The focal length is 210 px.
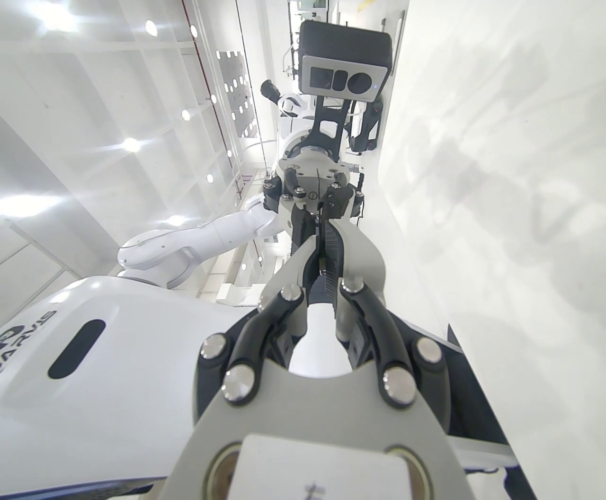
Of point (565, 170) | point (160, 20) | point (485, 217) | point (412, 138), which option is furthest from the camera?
point (160, 20)

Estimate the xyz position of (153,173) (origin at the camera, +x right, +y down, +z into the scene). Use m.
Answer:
(-3.545, -1.283, 4.445)

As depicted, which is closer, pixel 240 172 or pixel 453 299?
pixel 453 299

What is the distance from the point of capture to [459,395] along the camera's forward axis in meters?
0.489

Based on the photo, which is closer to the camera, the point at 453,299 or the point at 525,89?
the point at 525,89

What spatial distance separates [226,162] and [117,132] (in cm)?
297.1

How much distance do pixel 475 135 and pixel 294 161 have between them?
0.193 m

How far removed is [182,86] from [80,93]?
2.277 m

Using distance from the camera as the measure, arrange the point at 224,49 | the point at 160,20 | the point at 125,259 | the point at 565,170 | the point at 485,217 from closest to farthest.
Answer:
the point at 565,170 < the point at 485,217 < the point at 125,259 < the point at 160,20 < the point at 224,49

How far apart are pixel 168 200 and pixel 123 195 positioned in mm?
852

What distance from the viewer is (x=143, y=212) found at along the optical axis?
4.343m

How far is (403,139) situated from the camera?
1.306 ft

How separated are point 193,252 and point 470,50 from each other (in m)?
0.578

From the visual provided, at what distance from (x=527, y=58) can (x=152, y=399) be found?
53.6 centimetres

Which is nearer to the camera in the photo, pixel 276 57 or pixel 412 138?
pixel 412 138

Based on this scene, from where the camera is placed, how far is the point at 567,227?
142 millimetres

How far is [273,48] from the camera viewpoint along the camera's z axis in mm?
5635

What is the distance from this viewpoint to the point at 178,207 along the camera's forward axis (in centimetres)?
511.5

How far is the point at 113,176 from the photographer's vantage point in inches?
151.03

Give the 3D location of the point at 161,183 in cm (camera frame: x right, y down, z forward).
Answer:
(-350.3, -109.6, 462.3)

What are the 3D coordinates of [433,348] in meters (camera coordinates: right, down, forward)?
(0.036, 0.037, 0.068)

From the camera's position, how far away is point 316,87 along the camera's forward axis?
0.160 m

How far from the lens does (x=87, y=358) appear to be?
0.271m
